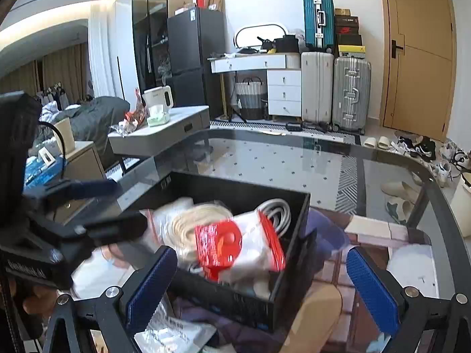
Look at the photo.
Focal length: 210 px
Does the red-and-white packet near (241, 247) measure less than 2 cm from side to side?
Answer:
no
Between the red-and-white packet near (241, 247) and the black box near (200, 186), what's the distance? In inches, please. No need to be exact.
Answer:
~5 in
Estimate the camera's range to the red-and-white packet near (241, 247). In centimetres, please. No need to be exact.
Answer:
~14 cm
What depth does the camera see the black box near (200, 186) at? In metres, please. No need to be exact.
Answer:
~0.24 m
